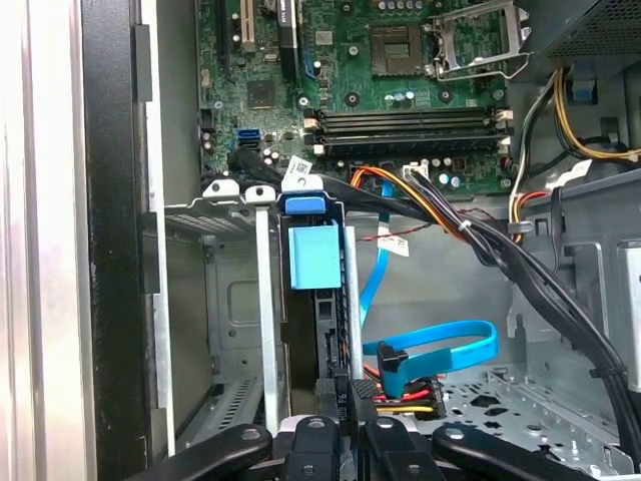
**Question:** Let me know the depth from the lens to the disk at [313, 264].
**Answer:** It's 6.6 in away.

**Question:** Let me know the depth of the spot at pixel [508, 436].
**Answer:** It's 8.7 in away.

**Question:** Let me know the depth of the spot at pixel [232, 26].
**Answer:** It's 12.1 in away.

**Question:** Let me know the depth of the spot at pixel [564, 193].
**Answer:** It's 9.7 in away.

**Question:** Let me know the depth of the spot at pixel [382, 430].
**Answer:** It's 4.3 in away.

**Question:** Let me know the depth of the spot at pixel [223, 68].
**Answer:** It's 12.2 in away.

